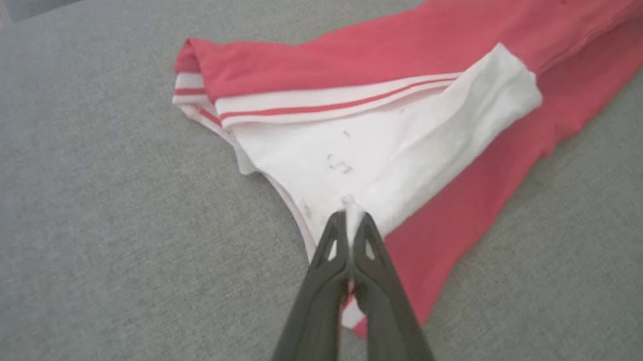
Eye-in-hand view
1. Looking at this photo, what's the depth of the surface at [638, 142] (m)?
0.187 metres
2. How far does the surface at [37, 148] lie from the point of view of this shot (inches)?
6.8 inches
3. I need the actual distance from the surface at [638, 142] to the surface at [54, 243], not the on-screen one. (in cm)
35.1 centimetres
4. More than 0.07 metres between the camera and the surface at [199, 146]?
Yes
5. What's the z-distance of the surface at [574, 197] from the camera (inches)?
6.5 inches
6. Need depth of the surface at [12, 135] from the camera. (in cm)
17.7 centimetres
